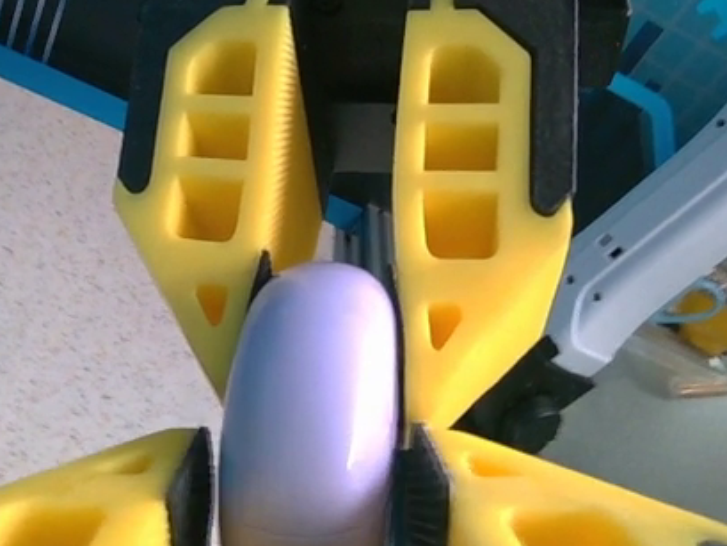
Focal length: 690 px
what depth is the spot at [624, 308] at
~41.2 centimetres

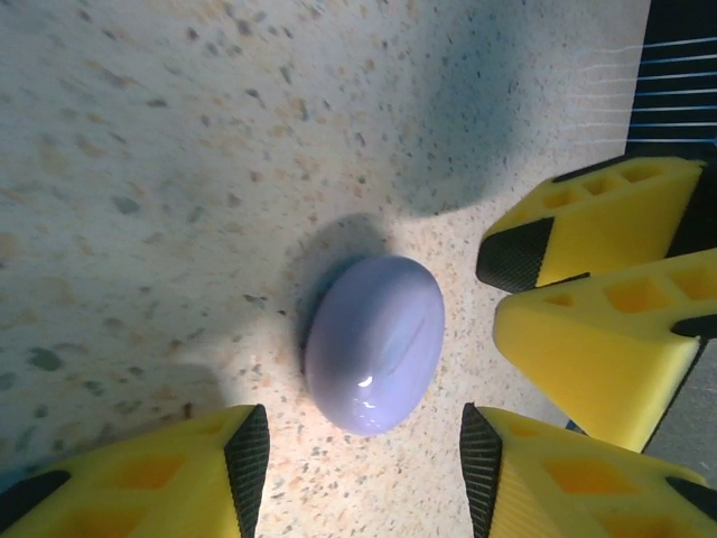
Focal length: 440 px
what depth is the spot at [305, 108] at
~9.9 centimetres

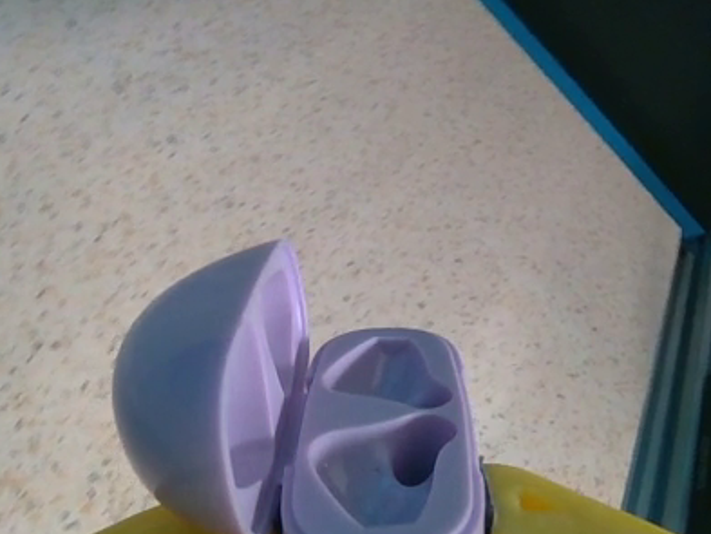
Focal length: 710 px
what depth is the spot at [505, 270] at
~41.8 centimetres

